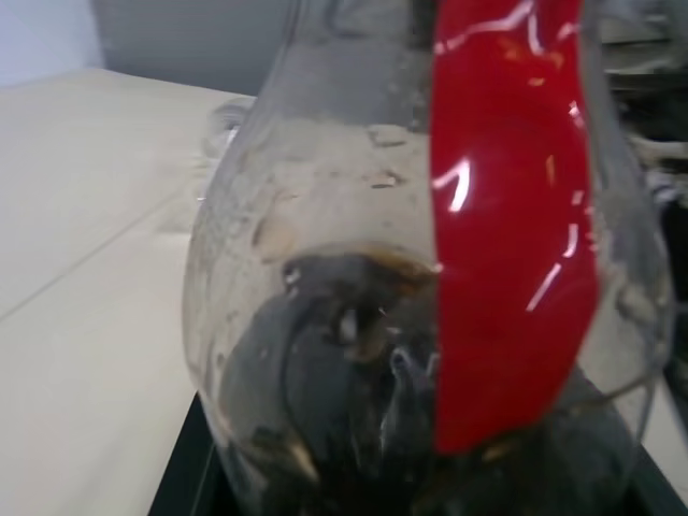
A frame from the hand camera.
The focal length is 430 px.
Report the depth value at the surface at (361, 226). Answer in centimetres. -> 19.6
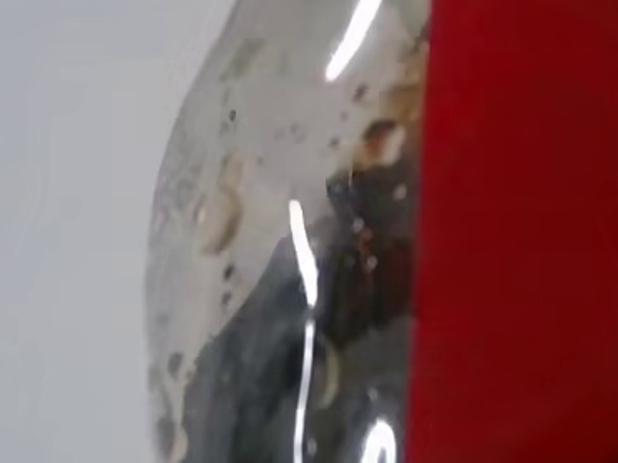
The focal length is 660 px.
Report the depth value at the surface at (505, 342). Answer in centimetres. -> 9.1
